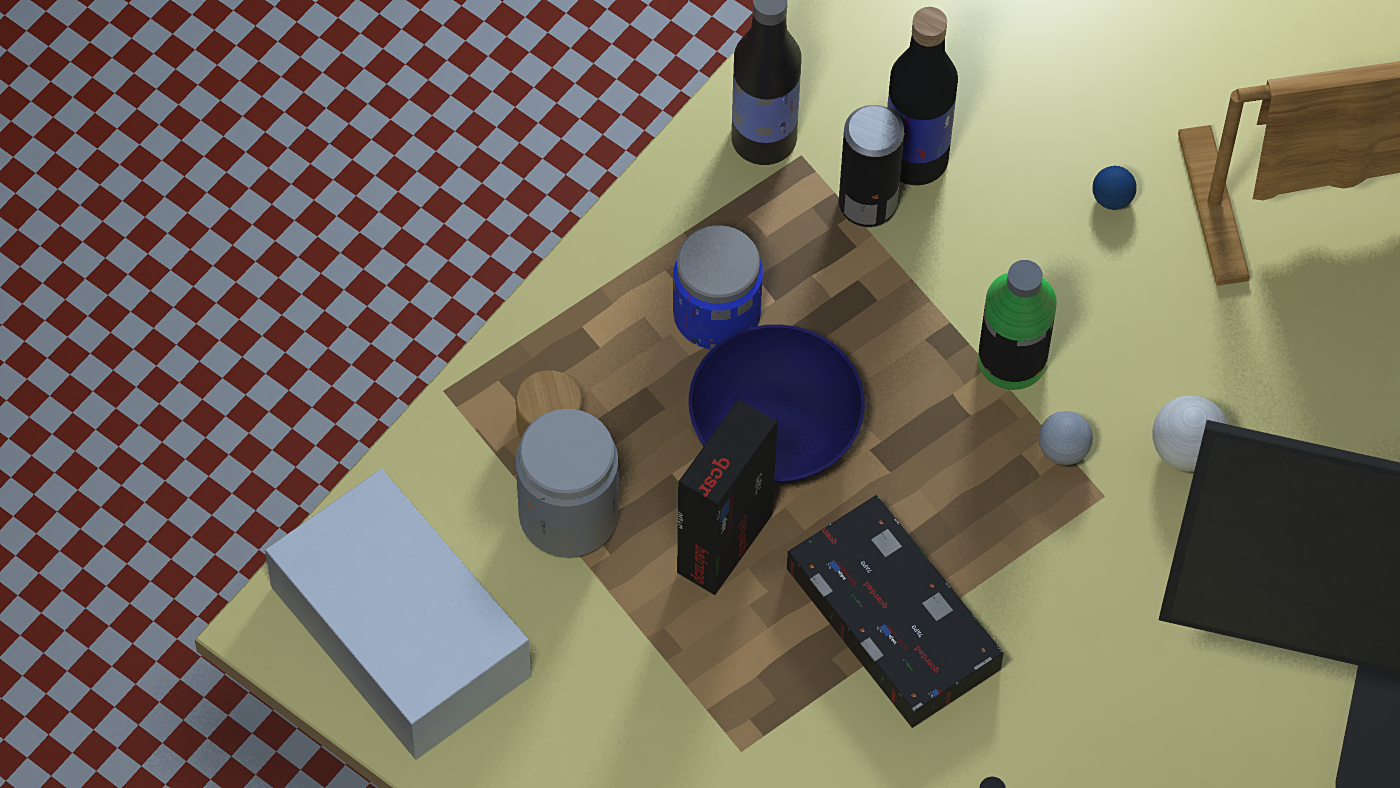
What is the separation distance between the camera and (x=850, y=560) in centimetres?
387.6

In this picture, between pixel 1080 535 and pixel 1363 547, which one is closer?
pixel 1363 547

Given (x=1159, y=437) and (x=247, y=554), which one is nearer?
(x=1159, y=437)

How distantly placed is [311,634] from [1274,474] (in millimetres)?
881

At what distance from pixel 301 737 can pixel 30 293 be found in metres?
0.596

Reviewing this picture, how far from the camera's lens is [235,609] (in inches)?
153.11

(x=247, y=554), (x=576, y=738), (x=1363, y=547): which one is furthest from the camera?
(x=247, y=554)

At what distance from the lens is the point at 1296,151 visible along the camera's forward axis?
13.083ft

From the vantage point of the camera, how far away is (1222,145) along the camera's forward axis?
13.047 feet

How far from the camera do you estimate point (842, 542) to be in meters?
3.883

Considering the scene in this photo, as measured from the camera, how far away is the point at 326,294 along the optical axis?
4.803 meters

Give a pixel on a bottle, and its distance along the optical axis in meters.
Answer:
(924, 98), 3.961 meters

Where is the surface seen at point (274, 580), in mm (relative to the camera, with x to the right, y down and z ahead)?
(-365, 160, 3871)

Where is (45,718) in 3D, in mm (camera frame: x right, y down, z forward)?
(-663, 329, 4574)

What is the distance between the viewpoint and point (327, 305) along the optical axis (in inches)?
188.84

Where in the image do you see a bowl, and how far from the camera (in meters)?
[785,392], 3.987 meters

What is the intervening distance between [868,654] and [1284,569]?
0.398 m

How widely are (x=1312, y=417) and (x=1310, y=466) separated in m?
0.530

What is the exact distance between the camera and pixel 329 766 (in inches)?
179.26
